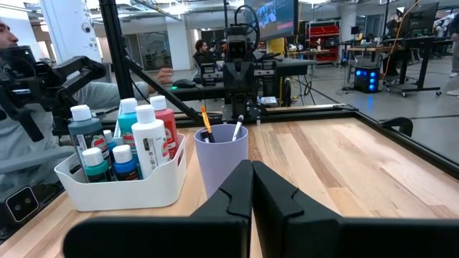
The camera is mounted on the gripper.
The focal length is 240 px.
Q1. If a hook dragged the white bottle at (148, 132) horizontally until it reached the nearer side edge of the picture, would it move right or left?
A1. left

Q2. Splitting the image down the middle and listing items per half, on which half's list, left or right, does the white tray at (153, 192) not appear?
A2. right

